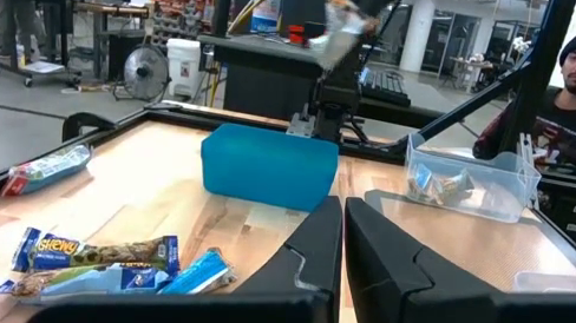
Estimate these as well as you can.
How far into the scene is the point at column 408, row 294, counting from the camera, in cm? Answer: Depth: 5.8 centimeters.
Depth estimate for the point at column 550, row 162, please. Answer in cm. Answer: Close to 99.1 centimeters.
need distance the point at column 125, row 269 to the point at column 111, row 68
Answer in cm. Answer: They're about 389.5 centimeters apart.
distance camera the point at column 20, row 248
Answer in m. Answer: Roughly 0.355 meters.
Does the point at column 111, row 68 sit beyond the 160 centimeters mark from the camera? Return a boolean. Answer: true
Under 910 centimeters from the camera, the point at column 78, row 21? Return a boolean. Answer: true
